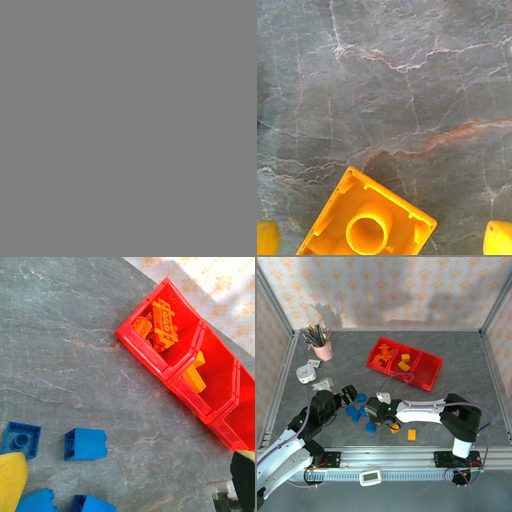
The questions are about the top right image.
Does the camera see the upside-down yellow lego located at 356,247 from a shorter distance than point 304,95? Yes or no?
yes

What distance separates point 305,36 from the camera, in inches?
4.5 inches, roughly.

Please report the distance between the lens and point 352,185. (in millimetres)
I'd say 105 millimetres.

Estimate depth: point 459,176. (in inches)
Looks like 4.3 inches.

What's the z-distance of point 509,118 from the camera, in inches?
Around 4.1 inches.

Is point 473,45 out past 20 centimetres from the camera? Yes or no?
no

